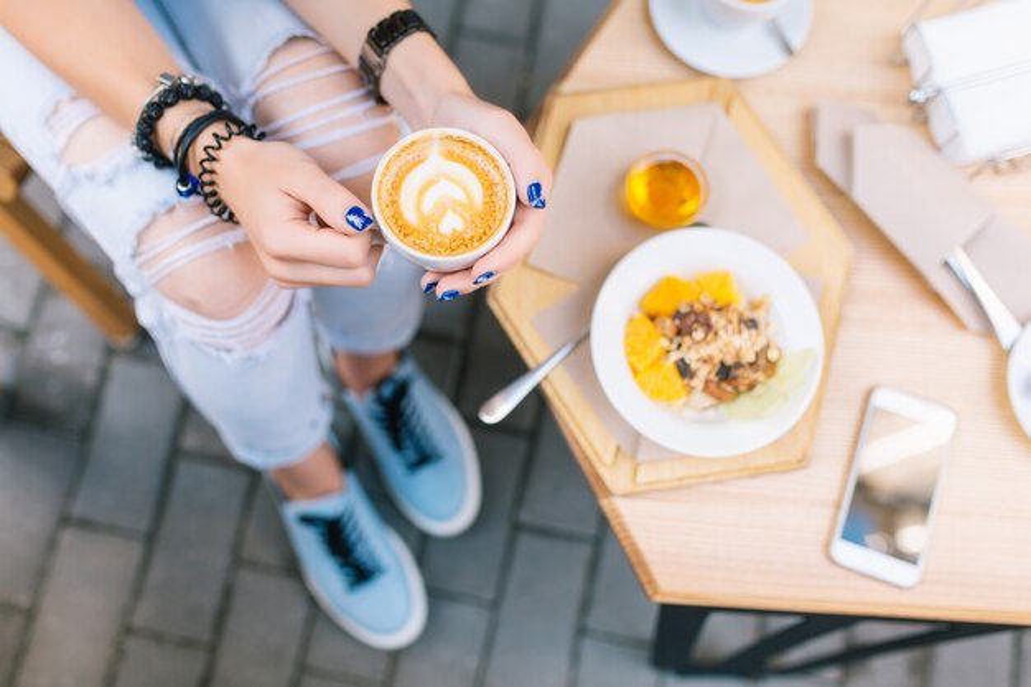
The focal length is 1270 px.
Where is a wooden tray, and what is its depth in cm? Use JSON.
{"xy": [550, 287], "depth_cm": 98.9}
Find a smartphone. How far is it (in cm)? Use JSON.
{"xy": [893, 486], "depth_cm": 96.0}
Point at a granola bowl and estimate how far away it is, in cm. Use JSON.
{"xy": [707, 343], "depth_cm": 94.2}
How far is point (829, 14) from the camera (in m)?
1.032
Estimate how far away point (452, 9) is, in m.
1.581
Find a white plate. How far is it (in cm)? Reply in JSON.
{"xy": [751, 285], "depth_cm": 97.7}
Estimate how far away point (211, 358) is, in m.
1.022
